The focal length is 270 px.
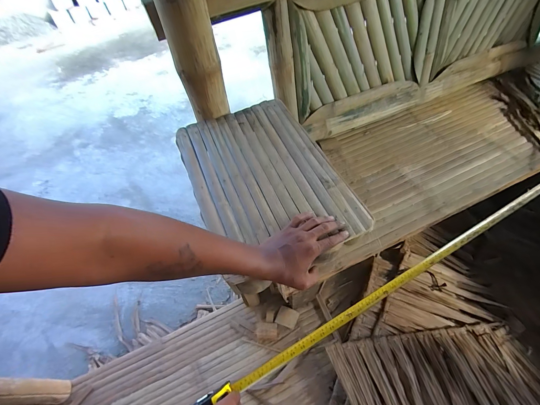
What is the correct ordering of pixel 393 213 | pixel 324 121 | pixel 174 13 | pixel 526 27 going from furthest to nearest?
pixel 526 27
pixel 324 121
pixel 393 213
pixel 174 13

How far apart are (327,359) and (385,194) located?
65.1cm

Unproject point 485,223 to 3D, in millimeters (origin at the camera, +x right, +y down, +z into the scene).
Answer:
(564, 55, 695)

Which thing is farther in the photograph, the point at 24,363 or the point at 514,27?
the point at 24,363

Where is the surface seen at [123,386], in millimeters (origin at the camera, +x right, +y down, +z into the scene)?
(-555, 698, 1004)

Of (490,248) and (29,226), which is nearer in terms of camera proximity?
(29,226)

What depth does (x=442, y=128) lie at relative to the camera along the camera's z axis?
1.005 m

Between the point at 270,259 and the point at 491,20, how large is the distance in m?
1.211

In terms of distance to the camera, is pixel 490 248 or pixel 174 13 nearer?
pixel 174 13

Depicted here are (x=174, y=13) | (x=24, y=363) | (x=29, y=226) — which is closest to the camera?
(x=29, y=226)

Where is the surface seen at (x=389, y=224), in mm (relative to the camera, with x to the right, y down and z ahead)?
(355, 65, 789)

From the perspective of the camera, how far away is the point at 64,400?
3.183 ft

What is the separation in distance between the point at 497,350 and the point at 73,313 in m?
1.957

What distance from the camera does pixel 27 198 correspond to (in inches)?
8.06

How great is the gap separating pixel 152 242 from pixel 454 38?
119.9cm

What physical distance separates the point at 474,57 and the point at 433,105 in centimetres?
21.3

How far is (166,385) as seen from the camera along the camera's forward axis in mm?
992

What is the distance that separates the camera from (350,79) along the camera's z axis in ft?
2.993

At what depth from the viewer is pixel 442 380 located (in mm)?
879

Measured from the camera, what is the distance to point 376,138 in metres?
0.998

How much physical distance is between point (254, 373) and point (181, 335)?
662 mm

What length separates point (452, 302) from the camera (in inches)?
40.34

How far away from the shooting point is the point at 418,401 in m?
0.850
